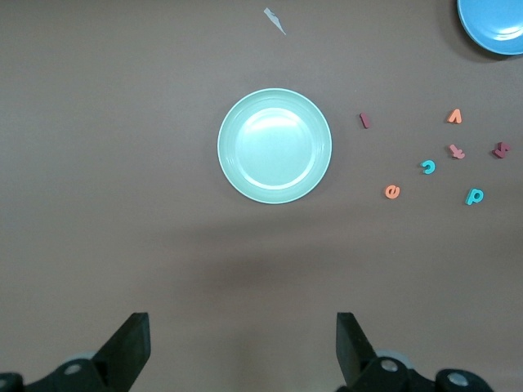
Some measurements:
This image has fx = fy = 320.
Depth to the plate at (274, 140), please. Answer in a sentence.
Answer: From the viewpoint of this photo, the plate at (274, 140) is 0.563 metres away.
Horizontally speaking, is the plate at (274, 140) right of the tool tip? Yes or no?
Answer: Yes
Using the camera on my hand, how far up or down is the plate at (274, 140) from where I point? Answer in a sentence.
Answer: Measured in the wrist cam image, the plate at (274, 140)'s vertical distance from the end effector's aim line is 0.131 metres up.
